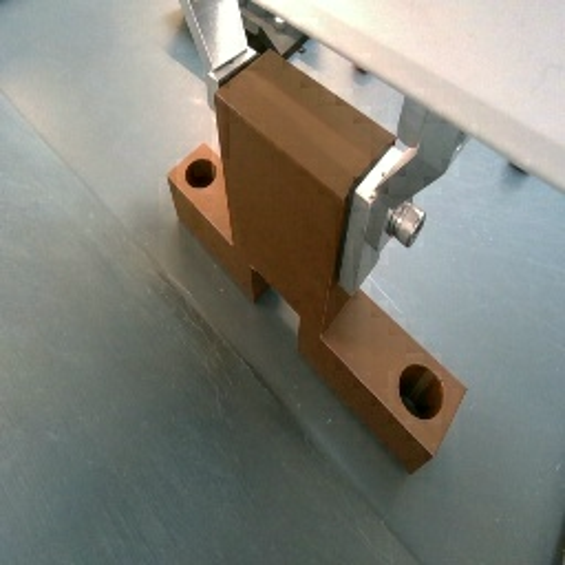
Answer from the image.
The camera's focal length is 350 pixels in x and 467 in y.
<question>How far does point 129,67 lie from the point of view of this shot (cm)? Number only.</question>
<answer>30.0</answer>
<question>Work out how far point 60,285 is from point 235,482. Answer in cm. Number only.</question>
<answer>12.0</answer>
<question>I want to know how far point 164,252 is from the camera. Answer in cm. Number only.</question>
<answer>22.3</answer>
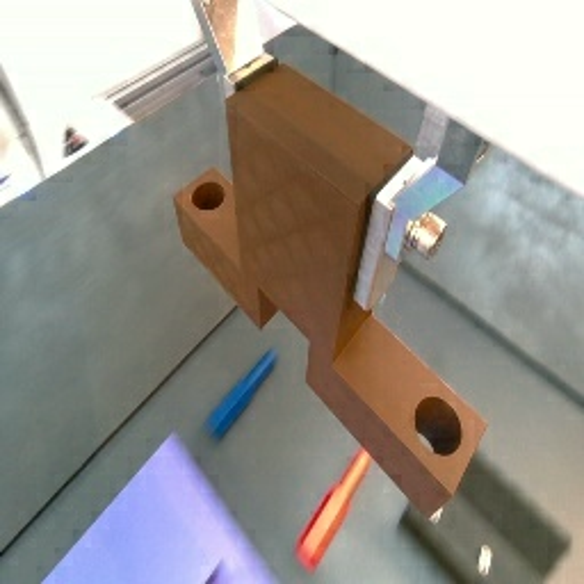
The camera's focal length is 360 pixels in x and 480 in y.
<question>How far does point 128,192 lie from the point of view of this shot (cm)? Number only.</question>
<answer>40.6</answer>
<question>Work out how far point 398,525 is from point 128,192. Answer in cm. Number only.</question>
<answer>39.5</answer>
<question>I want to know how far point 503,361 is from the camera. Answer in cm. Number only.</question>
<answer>44.5</answer>
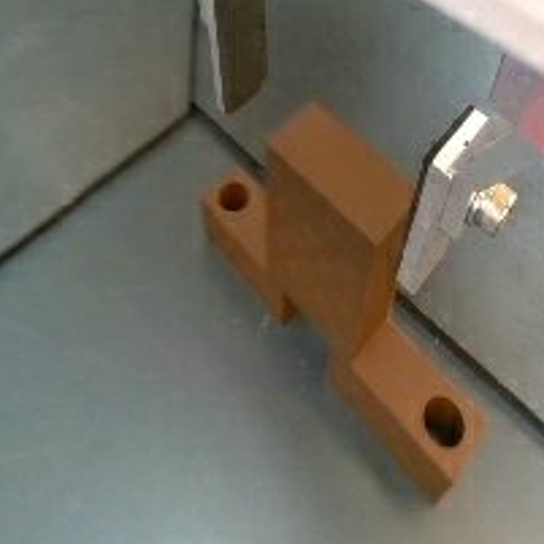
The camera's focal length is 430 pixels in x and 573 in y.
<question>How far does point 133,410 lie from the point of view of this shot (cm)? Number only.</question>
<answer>23.0</answer>
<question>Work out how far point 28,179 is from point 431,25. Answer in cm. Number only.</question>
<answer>26.0</answer>
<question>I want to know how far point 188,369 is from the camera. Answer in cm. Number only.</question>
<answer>24.0</answer>
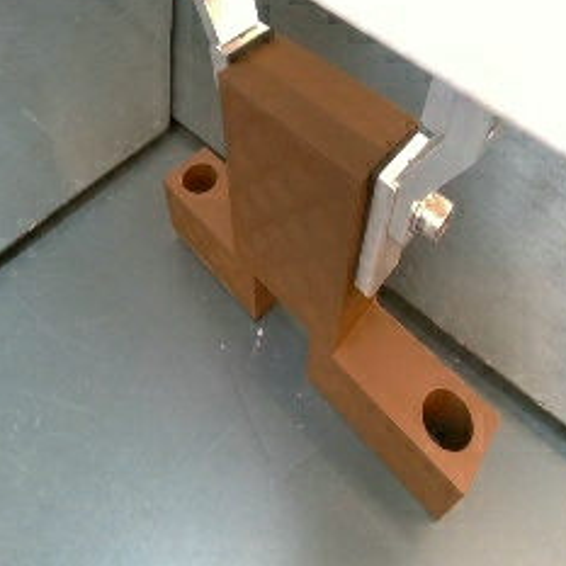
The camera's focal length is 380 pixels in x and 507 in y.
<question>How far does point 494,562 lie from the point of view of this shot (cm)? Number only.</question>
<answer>14.9</answer>
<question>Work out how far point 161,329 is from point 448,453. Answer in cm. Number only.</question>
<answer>14.3</answer>
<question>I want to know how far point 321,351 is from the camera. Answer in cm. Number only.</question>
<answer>17.6</answer>
